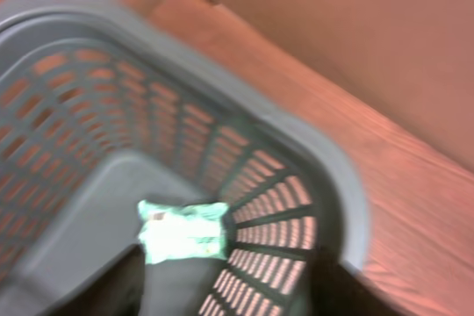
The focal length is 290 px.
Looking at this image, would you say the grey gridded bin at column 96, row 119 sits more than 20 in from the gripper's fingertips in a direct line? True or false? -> False
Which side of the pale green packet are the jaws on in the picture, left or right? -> right
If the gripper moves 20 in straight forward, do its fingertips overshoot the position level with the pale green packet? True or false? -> True
